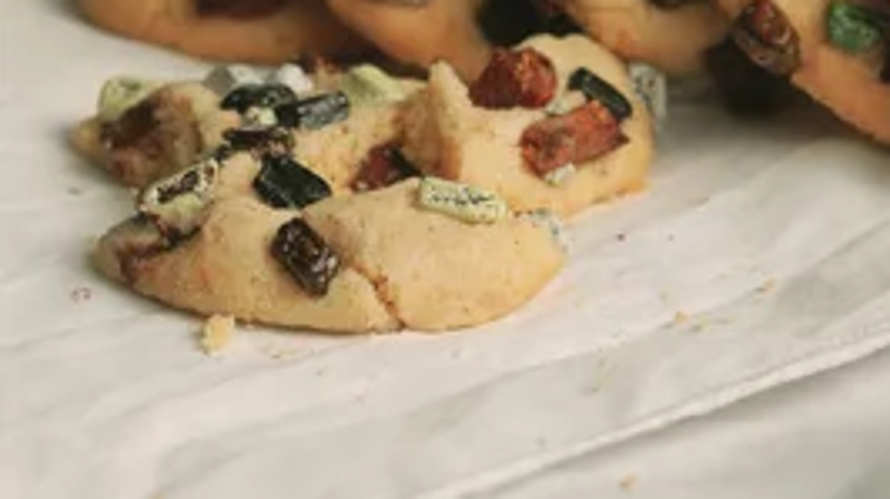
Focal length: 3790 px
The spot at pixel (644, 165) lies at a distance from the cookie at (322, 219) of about 0.069 m.
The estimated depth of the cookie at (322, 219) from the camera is 0.564 m.
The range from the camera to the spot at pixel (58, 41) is 0.656 m.
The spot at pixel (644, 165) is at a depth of 0.614 m.
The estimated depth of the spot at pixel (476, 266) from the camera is 0.561 m.
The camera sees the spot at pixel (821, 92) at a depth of 0.617 m.
